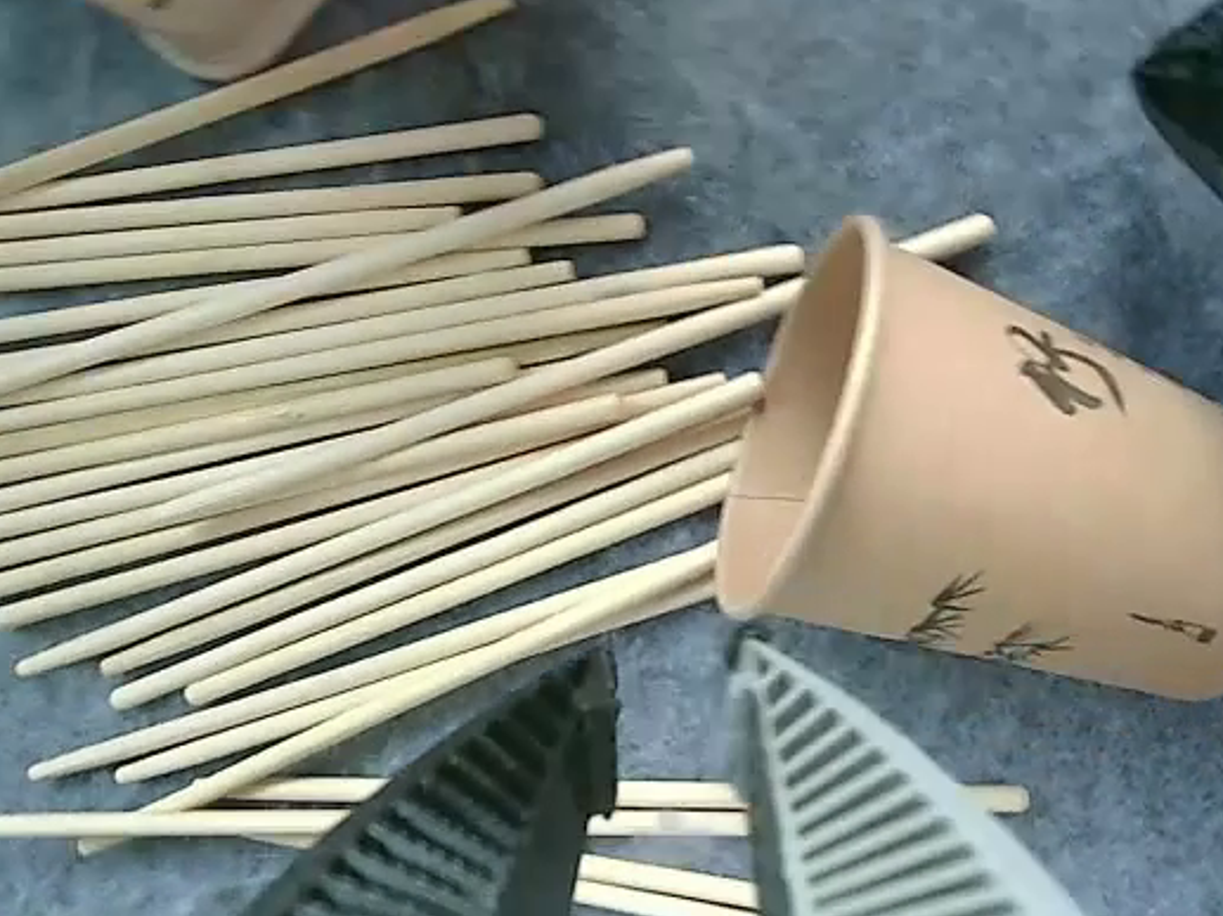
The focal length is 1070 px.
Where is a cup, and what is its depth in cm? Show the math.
Location: (1030, 493)
Edge pixels: (947, 649), (1107, 348)
Apparent span = sqrt((1107 - 947)^2 + (649 - 348)^2) = 341 px
Real span ≈ 5.8 cm
Distance = focal length * real span / apparent span = 1070 * 5.8 / 341 = 18.2 cm
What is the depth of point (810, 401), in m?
0.219
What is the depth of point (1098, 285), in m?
0.223
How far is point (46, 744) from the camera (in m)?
0.264
